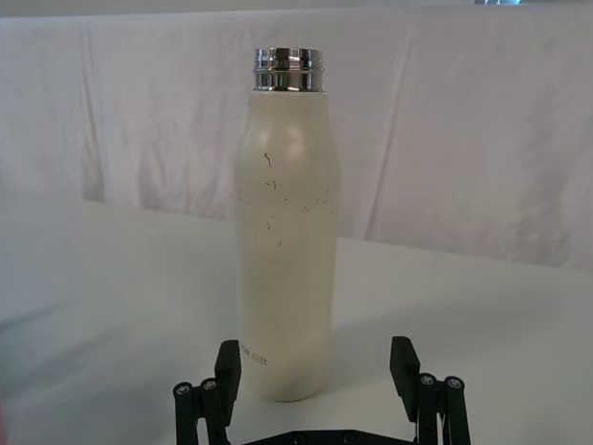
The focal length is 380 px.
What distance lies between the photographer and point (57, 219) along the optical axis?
1.962ft

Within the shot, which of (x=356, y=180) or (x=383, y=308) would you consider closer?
(x=383, y=308)

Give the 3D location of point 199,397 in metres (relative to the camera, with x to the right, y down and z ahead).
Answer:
(-0.038, 0.069, 0.148)

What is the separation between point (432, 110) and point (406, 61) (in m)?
0.073

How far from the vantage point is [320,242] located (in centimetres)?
22.3

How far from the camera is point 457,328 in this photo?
346 mm

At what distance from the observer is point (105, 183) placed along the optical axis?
2.415 ft

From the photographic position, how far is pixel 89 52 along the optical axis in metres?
0.657

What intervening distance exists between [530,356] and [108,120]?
72.0 centimetres

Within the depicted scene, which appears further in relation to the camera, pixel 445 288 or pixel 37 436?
pixel 445 288

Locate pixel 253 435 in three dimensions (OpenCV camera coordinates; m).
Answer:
(-0.027, 0.135, 0.235)

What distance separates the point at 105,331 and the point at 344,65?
1.431ft

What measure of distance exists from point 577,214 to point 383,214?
25.4 centimetres

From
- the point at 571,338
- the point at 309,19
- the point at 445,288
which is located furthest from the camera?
the point at 309,19

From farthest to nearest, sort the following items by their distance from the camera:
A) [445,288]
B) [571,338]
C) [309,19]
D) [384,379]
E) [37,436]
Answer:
[309,19] → [445,288] → [571,338] → [384,379] → [37,436]

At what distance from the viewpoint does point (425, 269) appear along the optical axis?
0.455 m

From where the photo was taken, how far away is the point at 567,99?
0.460m

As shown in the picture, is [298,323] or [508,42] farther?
[508,42]

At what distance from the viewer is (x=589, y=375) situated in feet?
0.950

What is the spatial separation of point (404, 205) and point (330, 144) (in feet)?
1.217

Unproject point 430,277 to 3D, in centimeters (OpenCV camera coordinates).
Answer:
(15.5, 6.4, 43.6)

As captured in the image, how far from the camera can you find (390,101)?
0.519 m

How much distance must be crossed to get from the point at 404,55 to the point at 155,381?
472mm
